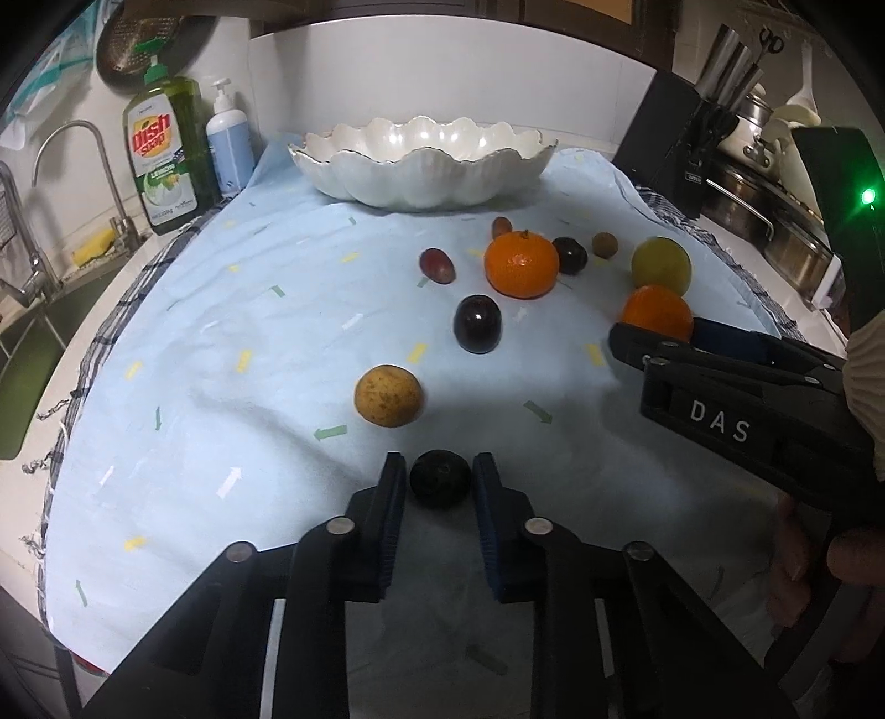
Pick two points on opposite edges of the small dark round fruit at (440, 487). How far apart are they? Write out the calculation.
True size ≈ 2.1 cm
Endpoints: (440, 449), (440, 509)
Size in the image = 509 − 449 = 60 px
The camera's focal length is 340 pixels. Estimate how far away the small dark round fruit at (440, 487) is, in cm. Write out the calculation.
Distance from the camera = focal length × true size ÷ size in the image = 340 × 2.1 ÷ 60 = 11.9 cm
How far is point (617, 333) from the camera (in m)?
0.148
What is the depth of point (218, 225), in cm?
28.8
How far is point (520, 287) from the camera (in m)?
0.193
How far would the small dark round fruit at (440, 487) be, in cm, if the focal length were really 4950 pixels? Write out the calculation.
Distance from the camera = focal length × true size ÷ size in the image = 4950 × 2.1 ÷ 60 = 173.2 cm
